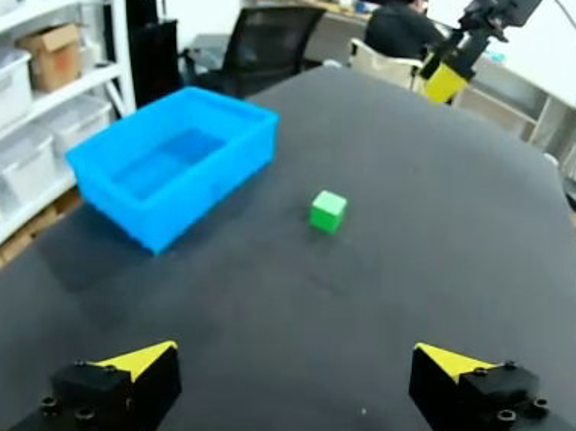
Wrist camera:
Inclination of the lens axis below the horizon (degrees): 44°
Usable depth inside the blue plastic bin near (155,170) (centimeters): 6.8 centimetres
